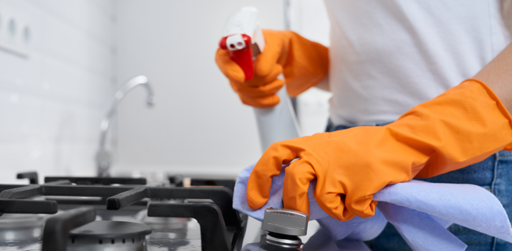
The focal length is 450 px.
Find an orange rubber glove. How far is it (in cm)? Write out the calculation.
Position in the image: (275, 63)
Edge pixels: (229, 81), (327, 54)
Span in pixels = sqrt((327 - 229)^2 + (81 - 54)^2) = 102 px
Physical span ≈ 16.9 cm
Distance = focal length * physical span / span in pixels = 450 * 16.9 / 102 = 74.6 cm
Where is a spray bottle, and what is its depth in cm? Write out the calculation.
Position in the image: (245, 56)
Edge pixels: (235, 12), (283, 139)
Span in pixels = sqrt((283 - 235)^2 + (139 - 12)^2) = 136 px
Physical span ≈ 19.7 cm
Distance = focal length * physical span / span in pixels = 450 * 19.7 / 136 = 65.2 cm
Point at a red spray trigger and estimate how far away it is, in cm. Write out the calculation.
Position in the image: (239, 51)
Edge pixels: (230, 35), (253, 75)
Span in pixels = sqrt((253 - 230)^2 + (75 - 35)^2) = 46 px
Physical span ≈ 6.4 cm
Distance = focal length * physical span / span in pixels = 450 * 6.4 / 46 = 62.6 cm
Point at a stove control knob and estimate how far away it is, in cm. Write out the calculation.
Position in the image: (285, 222)
Edge pixels: (263, 218), (307, 225)
Span in pixels = sqrt((307 - 263)^2 + (225 - 218)^2) = 45 px
Physical span ≈ 4.1 cm
Distance = focal length * physical span / span in pixels = 450 * 4.1 / 45 = 41.0 cm
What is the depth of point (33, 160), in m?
0.934
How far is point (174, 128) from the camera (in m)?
1.448
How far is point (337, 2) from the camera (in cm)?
72.2
